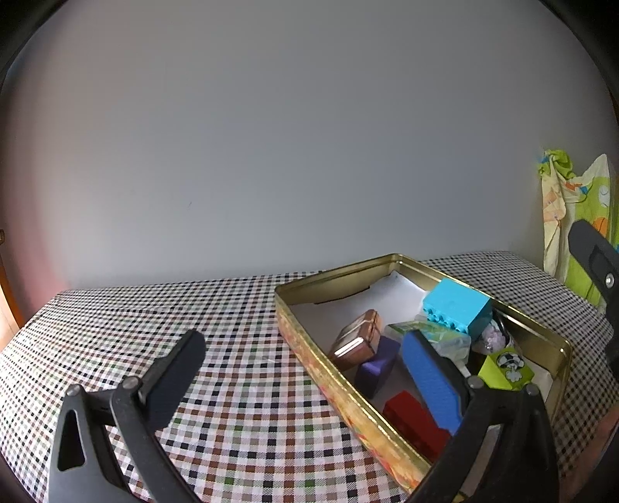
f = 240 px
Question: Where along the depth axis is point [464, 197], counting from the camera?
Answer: 40.1 cm

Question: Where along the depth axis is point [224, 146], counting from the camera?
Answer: 34.2 cm

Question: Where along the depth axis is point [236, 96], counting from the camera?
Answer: 31.0 cm

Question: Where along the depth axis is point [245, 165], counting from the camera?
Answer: 35.8 cm

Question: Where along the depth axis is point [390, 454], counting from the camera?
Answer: 10.2 cm

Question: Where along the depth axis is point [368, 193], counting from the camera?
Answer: 39.0 cm

